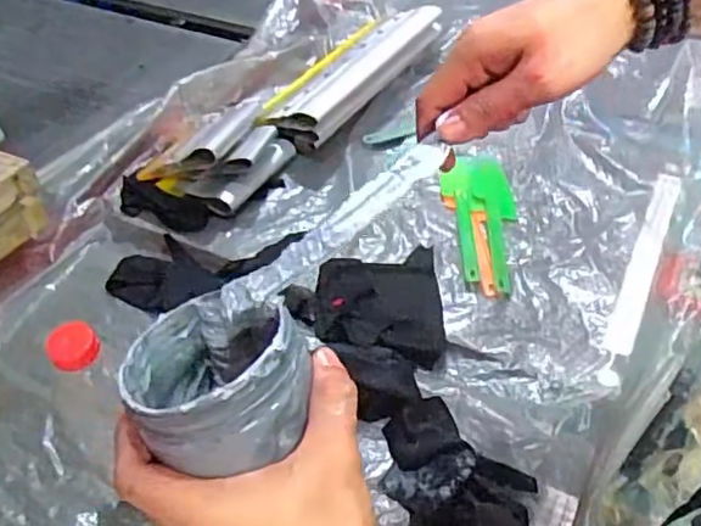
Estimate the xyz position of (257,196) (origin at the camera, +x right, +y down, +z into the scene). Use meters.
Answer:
(-0.125, -0.089, 0.935)

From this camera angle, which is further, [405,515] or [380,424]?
[380,424]

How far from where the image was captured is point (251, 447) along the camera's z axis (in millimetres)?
315

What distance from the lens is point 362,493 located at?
0.318 meters

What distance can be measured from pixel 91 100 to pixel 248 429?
0.993 m

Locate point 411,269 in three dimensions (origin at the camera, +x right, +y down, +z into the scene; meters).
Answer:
(0.074, 0.008, 0.828)

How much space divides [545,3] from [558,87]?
49mm

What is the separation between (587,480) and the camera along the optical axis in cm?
63.4

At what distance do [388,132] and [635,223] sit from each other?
381 millimetres

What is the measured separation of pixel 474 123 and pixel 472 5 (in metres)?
1.035

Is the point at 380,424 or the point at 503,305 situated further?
the point at 503,305

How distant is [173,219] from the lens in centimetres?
91.4

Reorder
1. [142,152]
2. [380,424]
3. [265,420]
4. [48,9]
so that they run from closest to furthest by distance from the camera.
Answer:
1. [265,420]
2. [380,424]
3. [142,152]
4. [48,9]

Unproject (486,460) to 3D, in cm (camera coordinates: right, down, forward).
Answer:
(12.7, 18.5, 63.9)

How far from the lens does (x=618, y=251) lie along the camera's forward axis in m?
0.824

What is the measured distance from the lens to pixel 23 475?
664 millimetres

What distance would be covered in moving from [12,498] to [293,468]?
1.491 ft

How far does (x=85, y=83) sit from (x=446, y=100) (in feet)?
3.116

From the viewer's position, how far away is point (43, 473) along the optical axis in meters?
0.663

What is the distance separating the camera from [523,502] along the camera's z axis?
0.589 meters

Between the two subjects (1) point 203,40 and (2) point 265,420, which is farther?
(1) point 203,40

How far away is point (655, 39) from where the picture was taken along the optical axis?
37.9 centimetres

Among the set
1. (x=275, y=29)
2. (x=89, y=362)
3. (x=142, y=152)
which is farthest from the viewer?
(x=275, y=29)
